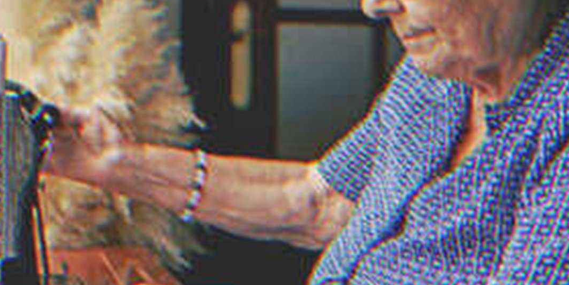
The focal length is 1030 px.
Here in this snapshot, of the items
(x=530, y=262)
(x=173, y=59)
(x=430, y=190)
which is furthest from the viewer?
(x=173, y=59)

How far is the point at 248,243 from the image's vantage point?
2.88 meters

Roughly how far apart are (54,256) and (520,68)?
0.75m

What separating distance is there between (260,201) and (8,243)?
0.51 m

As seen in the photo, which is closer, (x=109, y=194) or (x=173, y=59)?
(x=109, y=194)

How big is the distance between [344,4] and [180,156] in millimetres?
1587

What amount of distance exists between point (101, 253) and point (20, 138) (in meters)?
0.45

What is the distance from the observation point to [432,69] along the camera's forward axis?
126 cm

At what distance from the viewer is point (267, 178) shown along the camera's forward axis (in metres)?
1.61

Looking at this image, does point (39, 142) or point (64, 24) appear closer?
point (39, 142)

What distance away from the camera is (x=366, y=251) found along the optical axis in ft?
4.24

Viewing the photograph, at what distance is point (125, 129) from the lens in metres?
1.68

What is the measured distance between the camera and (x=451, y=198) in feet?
3.90

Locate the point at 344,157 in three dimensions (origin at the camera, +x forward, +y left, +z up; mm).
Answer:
(1575, -89, -23)

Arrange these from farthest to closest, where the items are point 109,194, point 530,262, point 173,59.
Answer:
1. point 173,59
2. point 109,194
3. point 530,262

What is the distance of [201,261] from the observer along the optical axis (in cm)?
285

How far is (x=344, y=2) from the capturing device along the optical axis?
307cm

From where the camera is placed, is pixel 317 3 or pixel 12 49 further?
pixel 317 3

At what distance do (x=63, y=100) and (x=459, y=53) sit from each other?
2.49 feet

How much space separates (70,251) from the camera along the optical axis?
5.31 ft

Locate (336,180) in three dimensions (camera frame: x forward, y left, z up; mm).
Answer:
(1579, -78, -57)

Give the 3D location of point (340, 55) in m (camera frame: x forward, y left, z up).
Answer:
(3.07, -0.16, 0.26)

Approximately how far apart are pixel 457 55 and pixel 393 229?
0.73 ft
